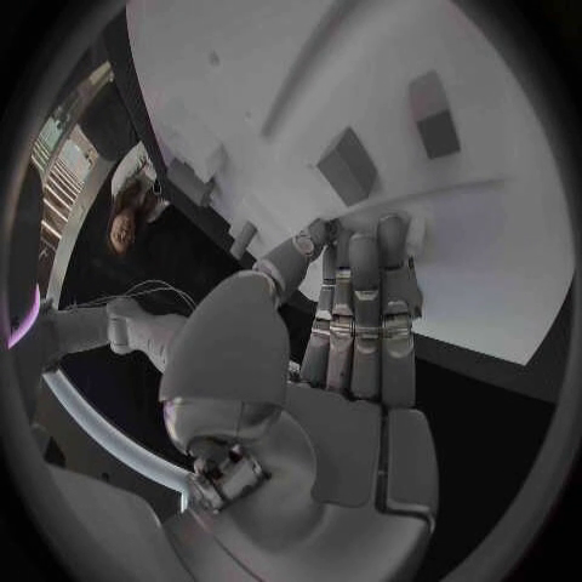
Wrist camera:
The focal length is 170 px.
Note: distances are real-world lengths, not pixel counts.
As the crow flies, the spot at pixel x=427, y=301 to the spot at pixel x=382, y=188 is 0.101 metres.
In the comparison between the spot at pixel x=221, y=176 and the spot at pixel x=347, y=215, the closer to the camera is the spot at pixel x=347, y=215.
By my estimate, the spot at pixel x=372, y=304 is 0.082 metres from the camera.
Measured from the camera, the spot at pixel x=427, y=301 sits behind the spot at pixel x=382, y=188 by 0.050 metres.
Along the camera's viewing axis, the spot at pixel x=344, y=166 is 0.052 metres out.
